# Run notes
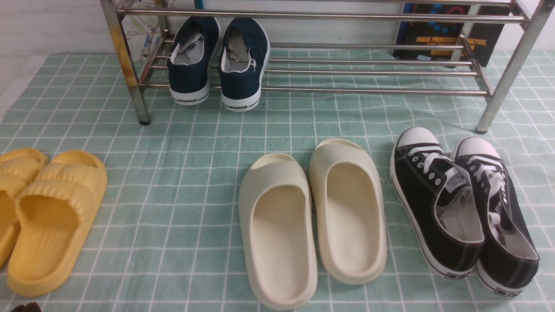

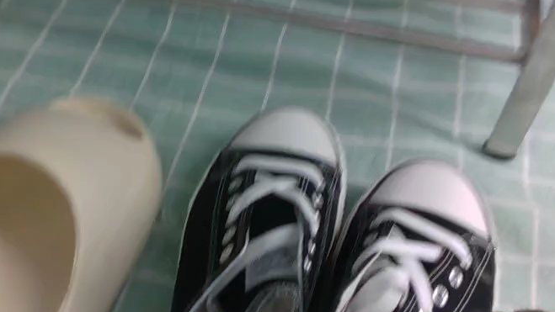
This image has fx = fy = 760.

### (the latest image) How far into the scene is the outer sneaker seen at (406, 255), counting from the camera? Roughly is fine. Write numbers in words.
Sixteen inches.

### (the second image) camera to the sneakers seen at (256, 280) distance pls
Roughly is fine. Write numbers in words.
Fifteen inches.

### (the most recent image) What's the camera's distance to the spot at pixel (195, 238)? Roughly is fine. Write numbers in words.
Seventeen inches.

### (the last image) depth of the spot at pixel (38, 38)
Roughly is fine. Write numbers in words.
Twenty-five inches.

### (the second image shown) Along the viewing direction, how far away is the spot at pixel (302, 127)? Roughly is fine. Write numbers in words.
Twenty inches.

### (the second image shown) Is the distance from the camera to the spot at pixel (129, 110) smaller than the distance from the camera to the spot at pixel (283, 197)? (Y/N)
N.

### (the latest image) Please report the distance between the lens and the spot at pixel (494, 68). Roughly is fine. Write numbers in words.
Twenty-five inches.

